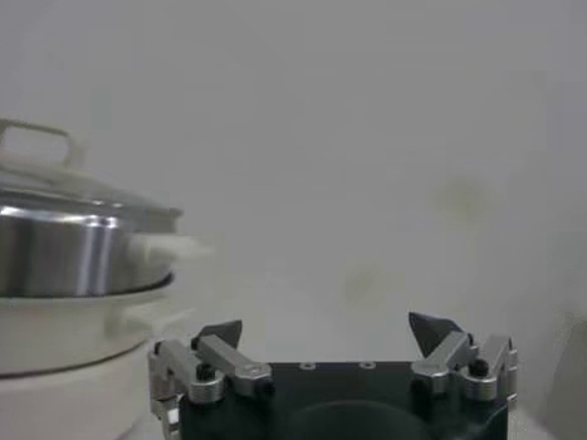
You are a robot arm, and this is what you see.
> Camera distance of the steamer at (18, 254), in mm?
Approx. 290 millimetres.
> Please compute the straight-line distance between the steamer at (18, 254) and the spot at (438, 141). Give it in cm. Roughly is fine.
Approx. 65 centimetres.
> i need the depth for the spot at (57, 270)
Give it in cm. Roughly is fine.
Approx. 31 centimetres.
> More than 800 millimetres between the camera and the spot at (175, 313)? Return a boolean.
False
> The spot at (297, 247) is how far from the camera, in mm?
Approx. 744 millimetres.
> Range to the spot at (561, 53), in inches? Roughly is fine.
Approx. 29 inches.
